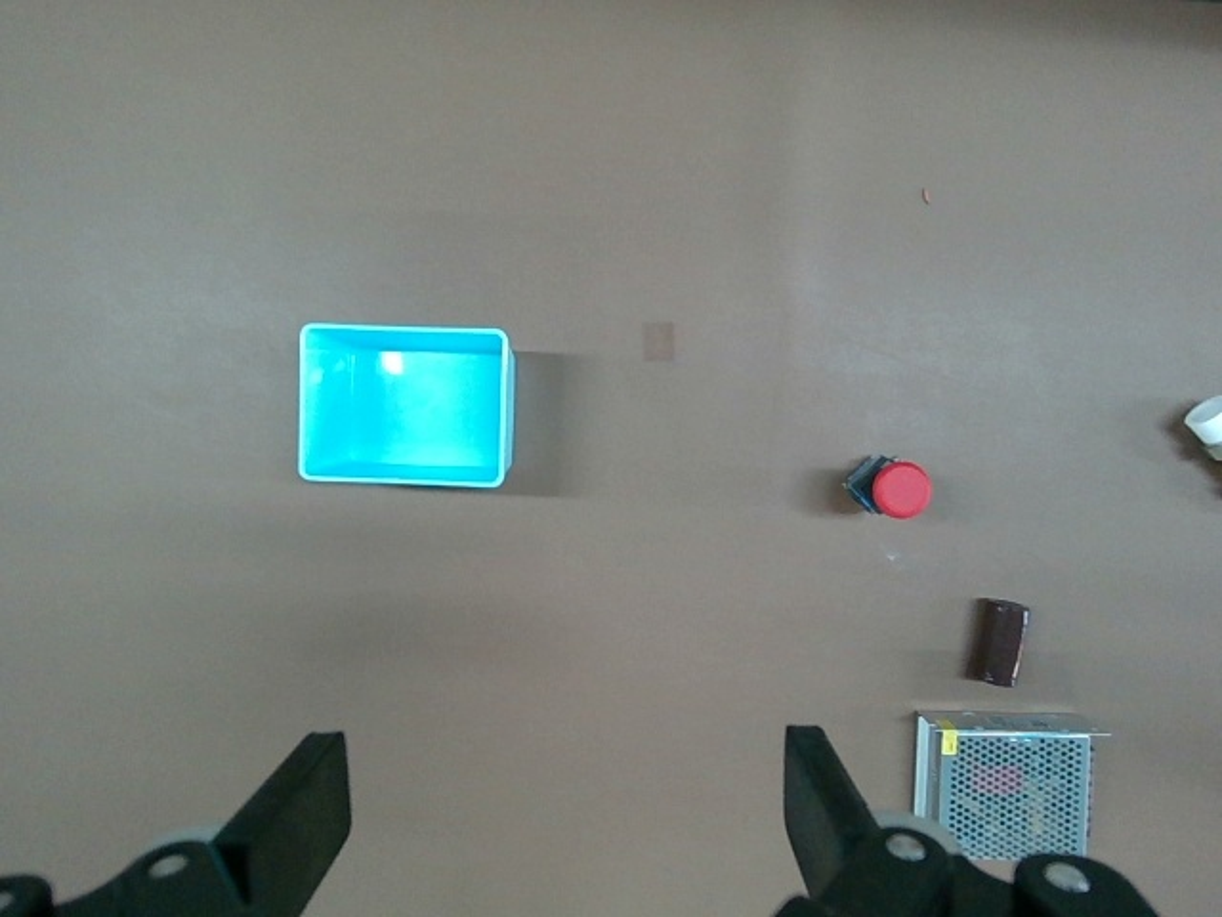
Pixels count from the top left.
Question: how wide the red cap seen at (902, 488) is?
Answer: 39 mm

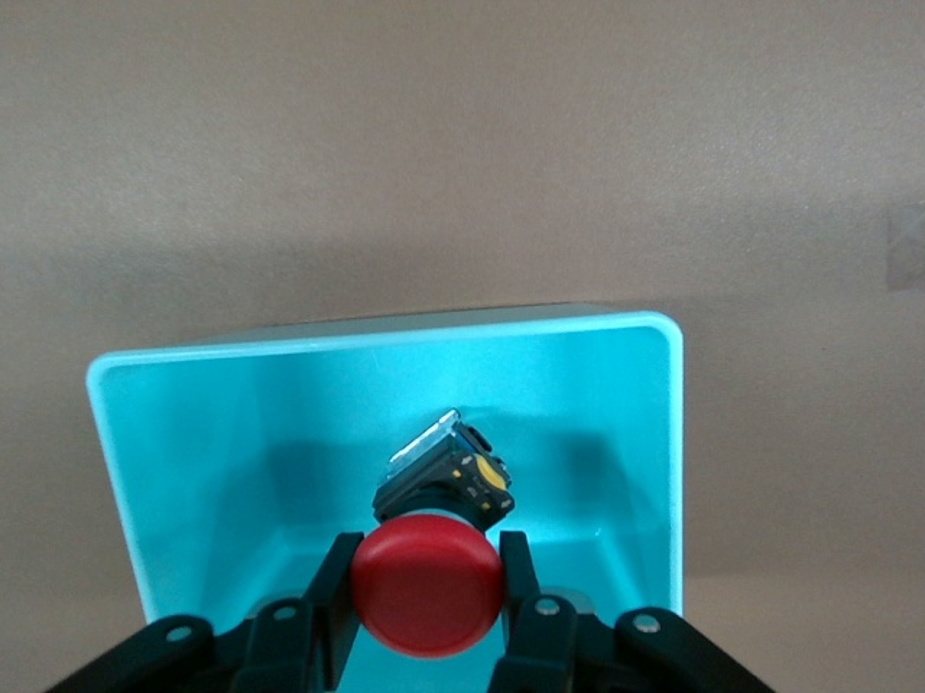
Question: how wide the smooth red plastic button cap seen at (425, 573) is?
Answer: 36 mm

